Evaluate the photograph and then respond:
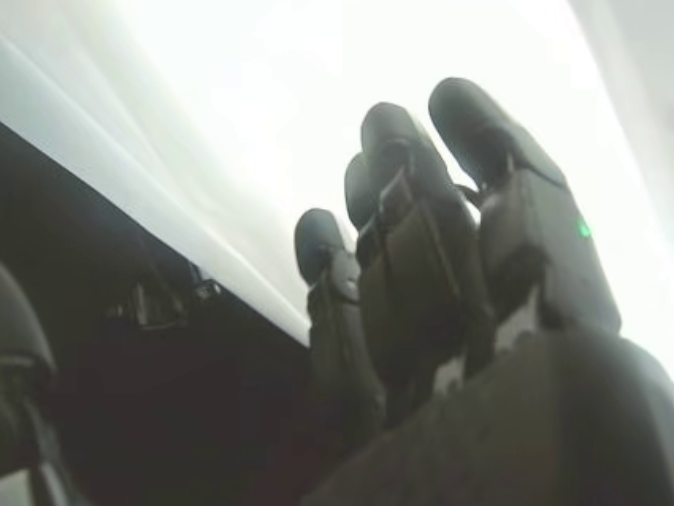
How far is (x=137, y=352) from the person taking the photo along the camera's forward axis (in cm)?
53.5

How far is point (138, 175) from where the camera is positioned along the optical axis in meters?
0.519

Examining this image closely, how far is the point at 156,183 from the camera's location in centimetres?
52.3

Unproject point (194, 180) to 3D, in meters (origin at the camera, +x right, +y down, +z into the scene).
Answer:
(-0.136, -0.070, 0.513)

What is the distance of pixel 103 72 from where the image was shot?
46.4 cm

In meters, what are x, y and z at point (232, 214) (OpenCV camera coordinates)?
(-0.105, -0.039, 0.536)

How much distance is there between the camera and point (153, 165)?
51.0 centimetres

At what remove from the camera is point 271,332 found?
61.5 cm

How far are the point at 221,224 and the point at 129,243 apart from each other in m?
0.088

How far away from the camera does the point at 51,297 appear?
0.503 metres

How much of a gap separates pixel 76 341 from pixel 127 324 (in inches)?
1.79

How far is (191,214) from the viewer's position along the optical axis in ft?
1.772

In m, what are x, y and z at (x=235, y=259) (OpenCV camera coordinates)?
(-0.108, 0.007, 0.571)

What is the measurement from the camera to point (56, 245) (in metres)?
0.503
